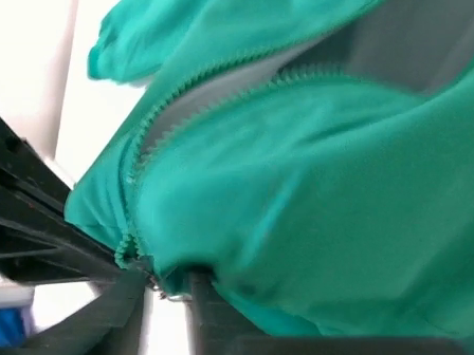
[INFO] the zipper teeth at (130,242) forward distance from tips along the tool axis (inches): 0.7
[INFO] gripper tip distance to the small green fabric jacket at (345,202) (inches): 3.0
[INFO] the zipper teeth at (130,242) L-R distance from jaws (inches): left: 0.6
